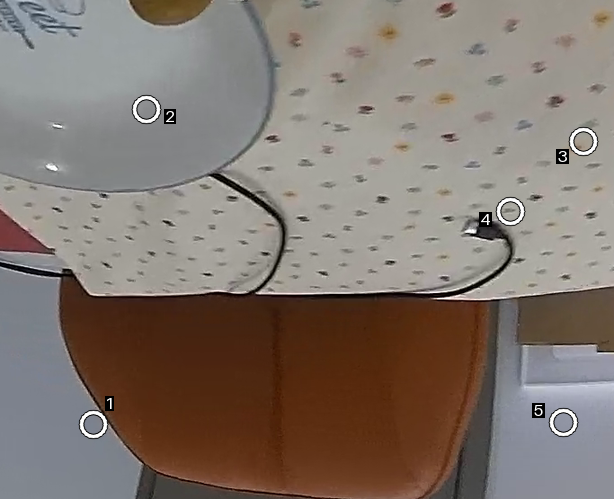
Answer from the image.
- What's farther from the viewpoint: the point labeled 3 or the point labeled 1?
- The point labeled 1
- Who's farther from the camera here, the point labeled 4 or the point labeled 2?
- The point labeled 4
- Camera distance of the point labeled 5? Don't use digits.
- Sixty inches
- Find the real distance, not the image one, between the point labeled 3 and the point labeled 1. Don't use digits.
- Fifty-six inches
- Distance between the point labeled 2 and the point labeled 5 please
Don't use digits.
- Sixty inches
